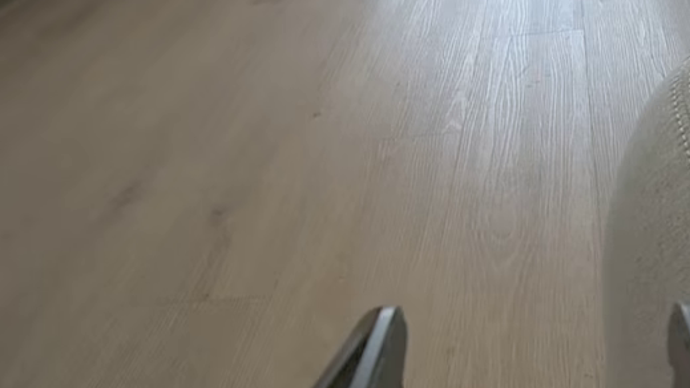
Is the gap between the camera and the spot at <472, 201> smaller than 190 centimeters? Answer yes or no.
Yes
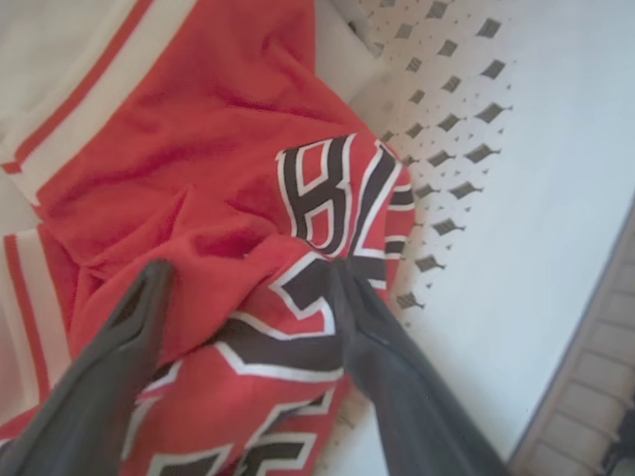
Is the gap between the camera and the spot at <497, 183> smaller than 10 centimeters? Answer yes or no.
No
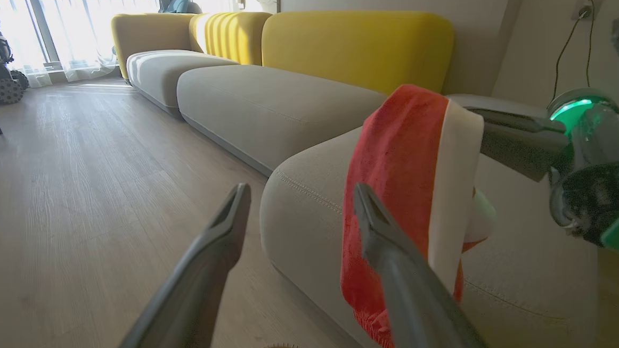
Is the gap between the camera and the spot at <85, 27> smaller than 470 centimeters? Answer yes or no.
Yes
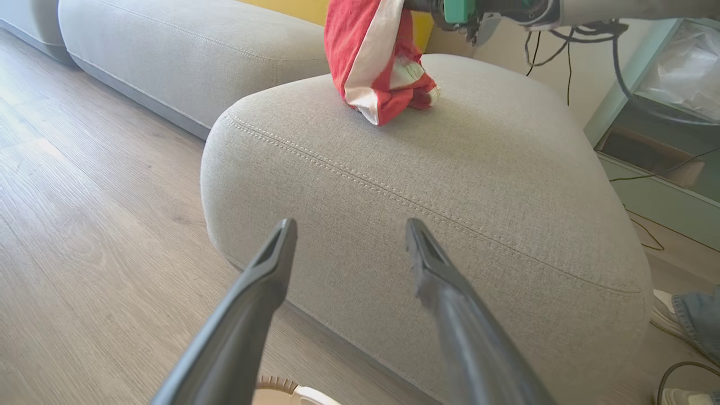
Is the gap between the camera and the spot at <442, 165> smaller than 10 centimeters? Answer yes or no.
No
